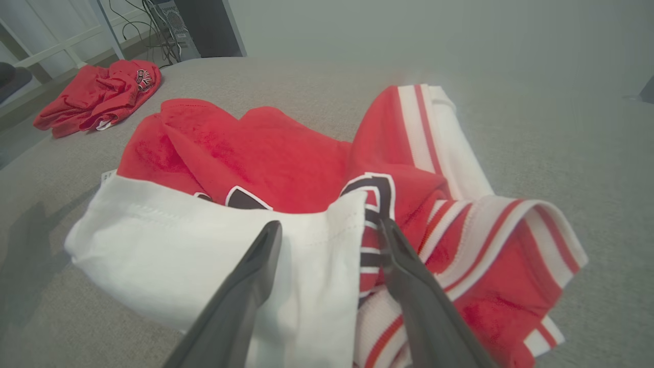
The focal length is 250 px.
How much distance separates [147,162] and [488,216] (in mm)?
223

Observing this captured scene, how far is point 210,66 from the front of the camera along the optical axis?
44.2 cm

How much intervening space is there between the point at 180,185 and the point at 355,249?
0.503 ft

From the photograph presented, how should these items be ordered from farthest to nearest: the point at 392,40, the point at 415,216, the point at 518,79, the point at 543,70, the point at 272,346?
the point at 392,40 → the point at 543,70 → the point at 518,79 → the point at 415,216 → the point at 272,346

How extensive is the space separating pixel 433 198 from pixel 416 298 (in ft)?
0.209

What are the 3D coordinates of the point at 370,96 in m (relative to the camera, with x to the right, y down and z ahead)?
(0.049, -0.095, 0.279)

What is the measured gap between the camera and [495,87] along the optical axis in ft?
0.869

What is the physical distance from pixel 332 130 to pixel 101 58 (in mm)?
1945

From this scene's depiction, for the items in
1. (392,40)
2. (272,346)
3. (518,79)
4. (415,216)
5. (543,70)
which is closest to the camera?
(272,346)

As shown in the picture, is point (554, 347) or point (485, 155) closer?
point (554, 347)

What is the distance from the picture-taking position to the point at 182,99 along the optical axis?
236 millimetres

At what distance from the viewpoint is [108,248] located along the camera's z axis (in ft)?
0.329

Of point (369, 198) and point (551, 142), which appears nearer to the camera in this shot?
point (369, 198)

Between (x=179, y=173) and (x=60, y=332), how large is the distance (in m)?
0.134

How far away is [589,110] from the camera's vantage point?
220 mm

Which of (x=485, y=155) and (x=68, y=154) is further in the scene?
(x=68, y=154)

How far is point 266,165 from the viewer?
200 mm

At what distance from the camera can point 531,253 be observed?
3.84 inches

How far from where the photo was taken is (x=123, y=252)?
10.0 centimetres

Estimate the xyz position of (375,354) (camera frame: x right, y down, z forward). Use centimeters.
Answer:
(1.6, 5.8, 8.4)

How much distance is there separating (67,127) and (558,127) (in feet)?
1.903

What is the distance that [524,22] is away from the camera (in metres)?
0.438

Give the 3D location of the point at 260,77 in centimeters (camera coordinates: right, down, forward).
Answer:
(-9.5, -15.1, 36.4)
